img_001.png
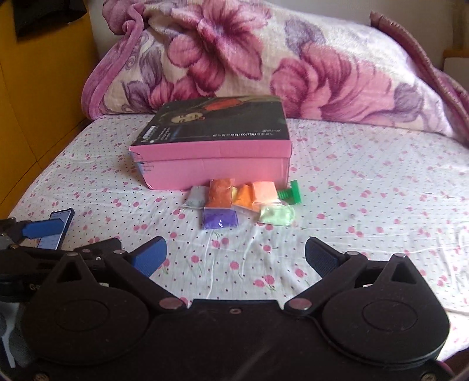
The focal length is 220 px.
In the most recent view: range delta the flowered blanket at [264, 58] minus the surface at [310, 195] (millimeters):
139
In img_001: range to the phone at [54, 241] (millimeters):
313
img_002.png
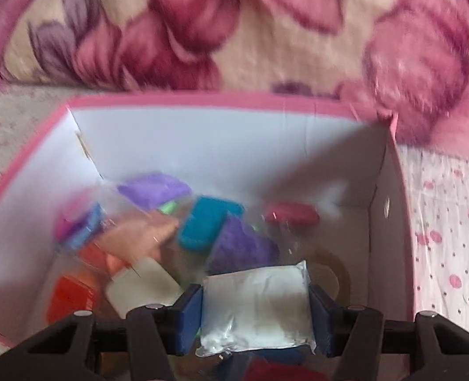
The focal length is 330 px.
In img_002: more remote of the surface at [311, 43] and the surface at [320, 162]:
surface at [311, 43]
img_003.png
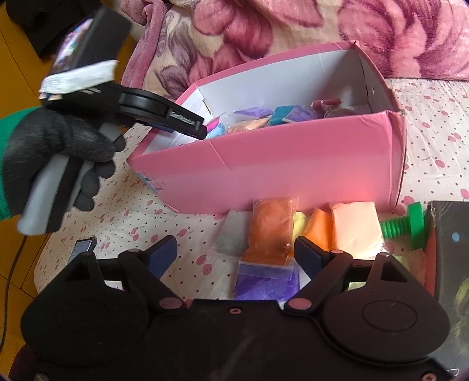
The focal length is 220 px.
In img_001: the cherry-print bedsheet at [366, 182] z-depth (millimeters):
387
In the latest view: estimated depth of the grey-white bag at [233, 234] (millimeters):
212
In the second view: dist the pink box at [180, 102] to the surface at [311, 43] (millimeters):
144
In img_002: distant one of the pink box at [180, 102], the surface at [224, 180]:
surface at [224, 180]
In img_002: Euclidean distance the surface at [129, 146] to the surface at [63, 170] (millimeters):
68
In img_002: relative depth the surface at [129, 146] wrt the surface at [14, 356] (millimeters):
237
